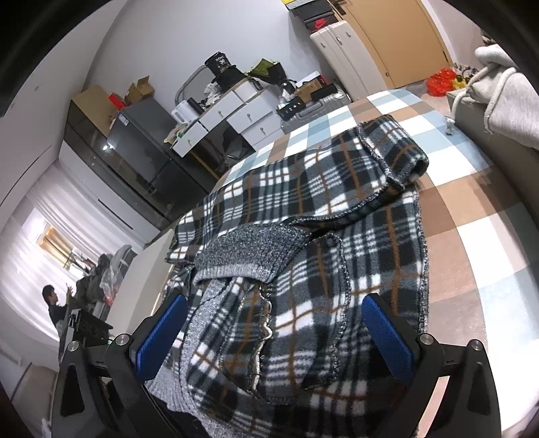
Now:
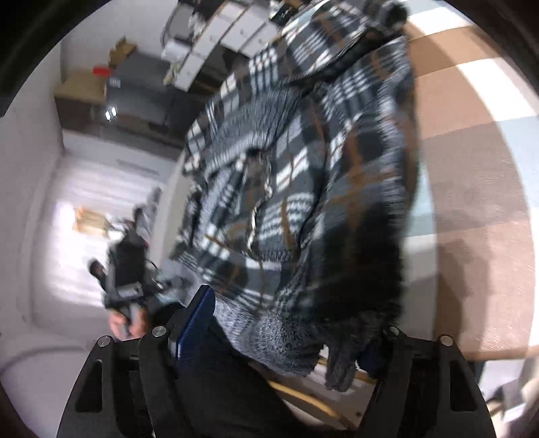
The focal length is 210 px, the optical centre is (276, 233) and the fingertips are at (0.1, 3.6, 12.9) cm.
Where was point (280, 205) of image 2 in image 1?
[286, 358]
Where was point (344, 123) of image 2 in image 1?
[350, 283]
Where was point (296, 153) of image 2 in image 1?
[299, 301]
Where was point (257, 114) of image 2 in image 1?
[263, 244]
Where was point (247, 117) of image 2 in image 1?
[250, 240]
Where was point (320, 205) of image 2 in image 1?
[320, 359]
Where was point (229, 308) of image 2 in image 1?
[223, 428]
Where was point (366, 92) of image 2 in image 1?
[376, 255]
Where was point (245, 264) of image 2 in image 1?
[236, 390]
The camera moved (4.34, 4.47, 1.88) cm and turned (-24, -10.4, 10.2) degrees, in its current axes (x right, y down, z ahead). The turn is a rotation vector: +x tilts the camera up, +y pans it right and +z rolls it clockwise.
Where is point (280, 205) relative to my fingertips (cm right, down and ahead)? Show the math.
Match in image 1: (286, 358)
Lens distortion: large, but it has little effect on this depth
Without the rotation = (286, 358) rotated by (24, 10.4, -10.2) degrees = (334, 254)
Parallax in x = 334 - 280 = 54 px
Pixels from centre = 334 - 276 = 58 px
Depth = (focal length * move right - pixels from centre * move ahead) / parallax = (210 * 4.34 - 58 * 1.88) / 54 = (911.4 - 109.04) / 54 = 802.36 / 54 = 14.9 cm
Right of the camera = (x - centre x) * depth / focal length = (280 - 276) * 14.9 / 210 = 0.3 cm
Down from the camera = (y - centre y) * depth / focal length = (205 - 233) * 14.9 / 210 = -2.0 cm
From the fingertips = (right, down, depth) - fingertips = (0.3, -2.0, 14.9) - (0.1, 3.6, 12.9) = (0.2, -5.6, 2.0) cm
Is that point where the fingertips would close? no
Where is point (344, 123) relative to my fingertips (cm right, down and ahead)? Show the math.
Match in image 1: (350, 283)
Lens distortion: too large to triangulate
Depth ≈ 14.0 cm
Right of the camera ≈ 5.3 cm
Down from the camera ≈ -8.5 cm
From the fingertips = (right, down, depth) - fingertips = (5.3, -8.5, 14.0) - (0.1, 3.6, 12.9) = (5.2, -12.1, 1.1) cm
Is that point where the fingertips would close? no
